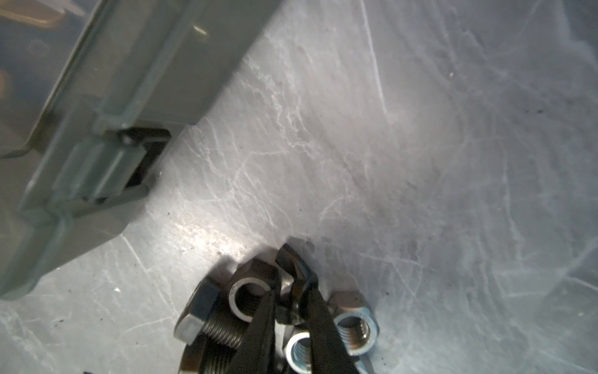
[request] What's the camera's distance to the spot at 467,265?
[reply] approximately 4.1 in
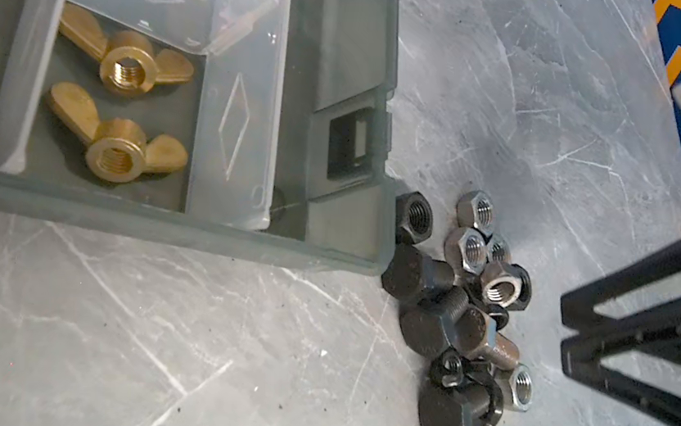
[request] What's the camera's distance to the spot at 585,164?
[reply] approximately 18.0 in
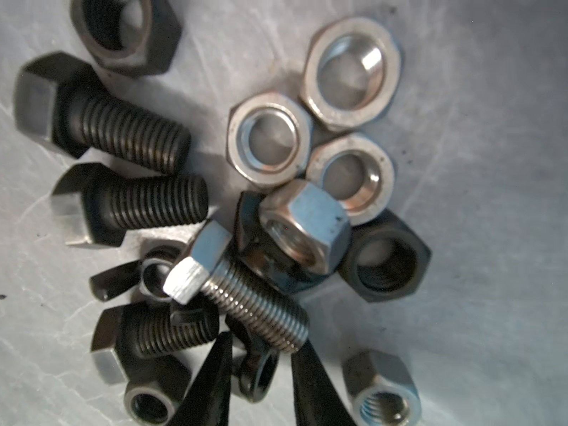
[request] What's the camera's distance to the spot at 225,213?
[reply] approximately 3.3 in
